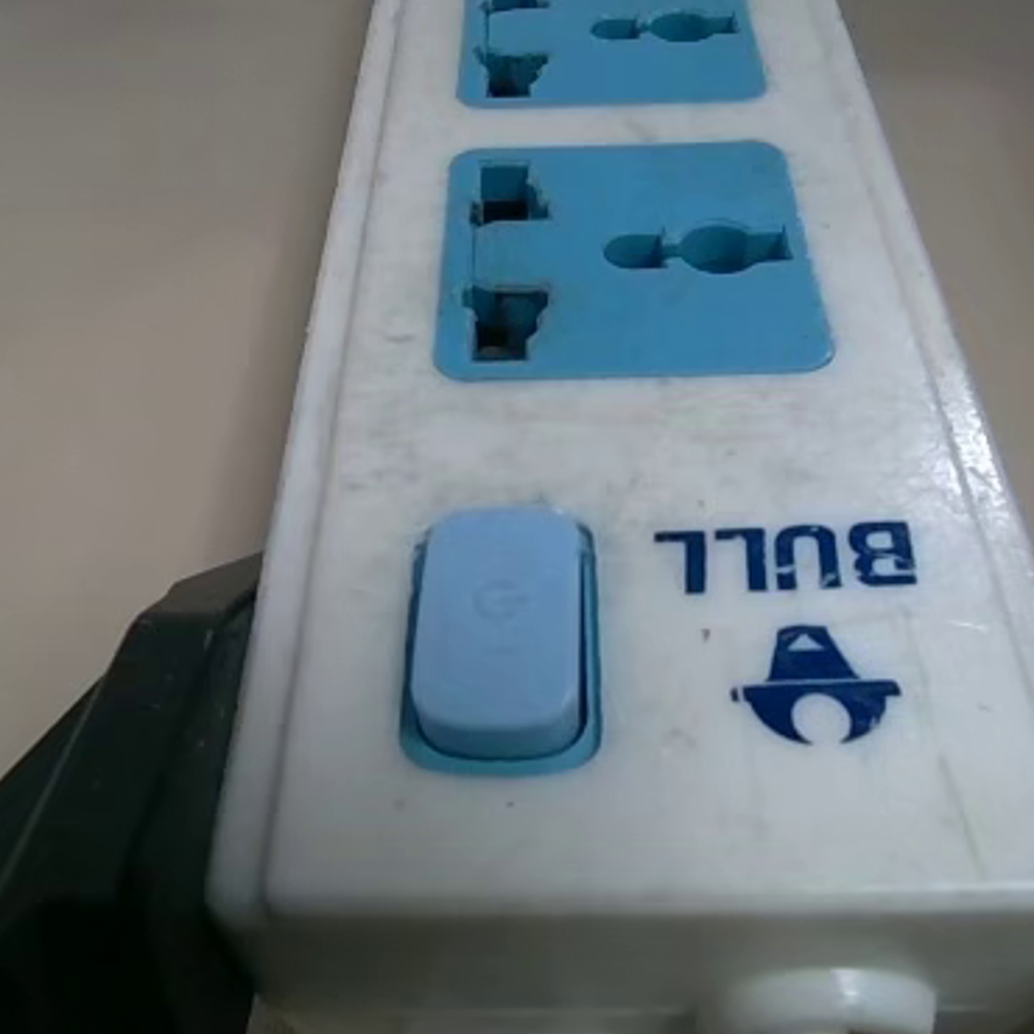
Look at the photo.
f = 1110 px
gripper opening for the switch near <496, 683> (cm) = 1
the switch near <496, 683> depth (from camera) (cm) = 7
